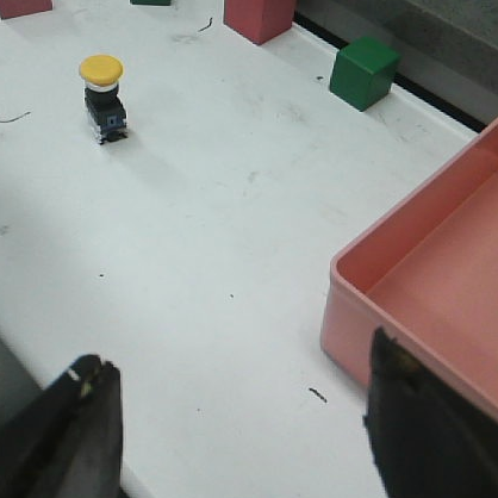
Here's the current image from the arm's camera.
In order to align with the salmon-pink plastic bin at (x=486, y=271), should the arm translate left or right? right
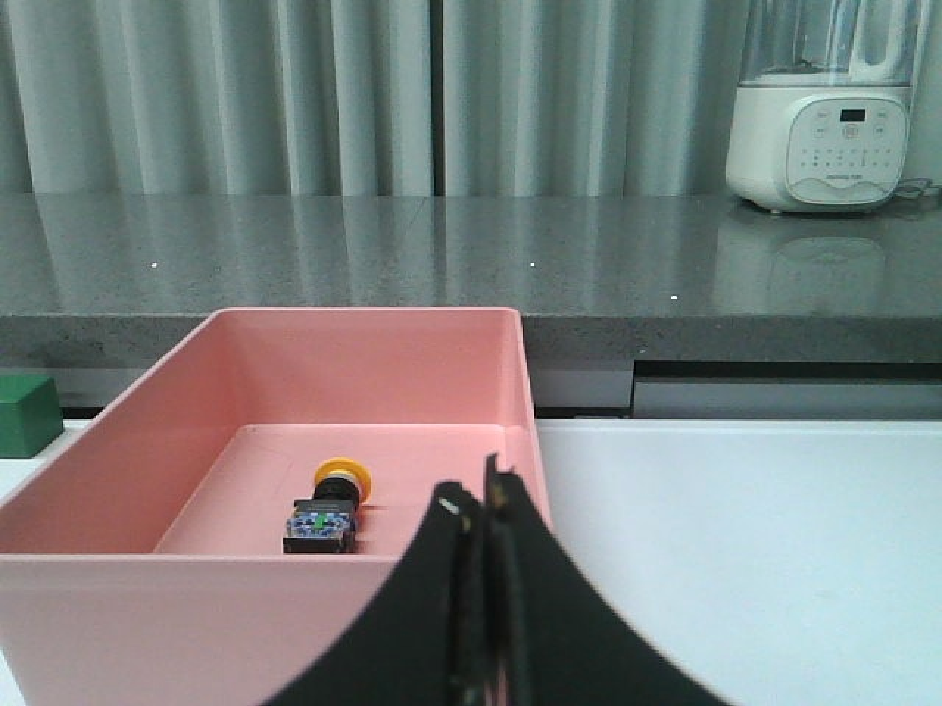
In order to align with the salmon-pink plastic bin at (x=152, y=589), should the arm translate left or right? left
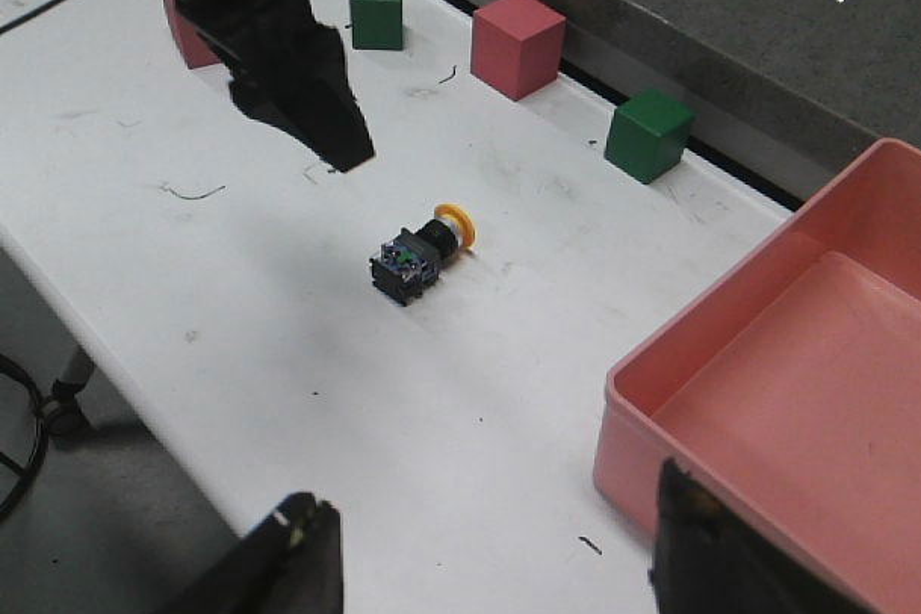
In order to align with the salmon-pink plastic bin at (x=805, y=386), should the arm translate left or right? right
